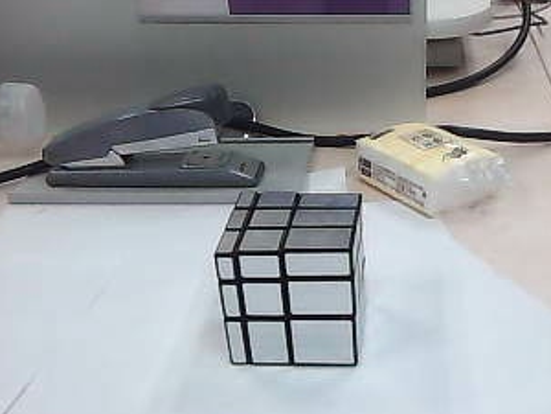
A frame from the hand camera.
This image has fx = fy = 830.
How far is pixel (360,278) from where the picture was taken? Approx. 0.363 m
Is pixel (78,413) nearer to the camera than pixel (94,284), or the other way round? Pixel (78,413)
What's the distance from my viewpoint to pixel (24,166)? Approx. 0.562 m
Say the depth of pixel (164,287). Approx. 0.430 m
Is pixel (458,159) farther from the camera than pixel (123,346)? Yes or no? Yes
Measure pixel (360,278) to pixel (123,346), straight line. Approx. 0.114 m
